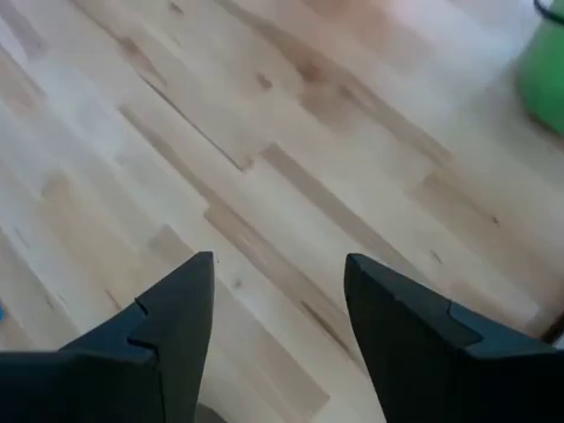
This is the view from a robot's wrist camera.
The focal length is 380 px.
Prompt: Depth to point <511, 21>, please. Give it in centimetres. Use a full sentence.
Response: The depth of point <511, 21> is 38.0 cm.

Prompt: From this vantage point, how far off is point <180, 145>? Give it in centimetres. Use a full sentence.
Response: Point <180, 145> has a depth from the camera of 38.7 cm.

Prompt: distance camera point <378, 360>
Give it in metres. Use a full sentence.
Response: Point <378, 360> sits 0.090 m from the camera.

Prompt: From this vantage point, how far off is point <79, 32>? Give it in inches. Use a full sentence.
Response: The depth of point <79, 32> is 16.8 in.

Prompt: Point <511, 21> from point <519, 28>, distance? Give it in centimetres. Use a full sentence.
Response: From point <511, 21> to point <519, 28> it is 1.0 cm.

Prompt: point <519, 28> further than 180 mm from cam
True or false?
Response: true

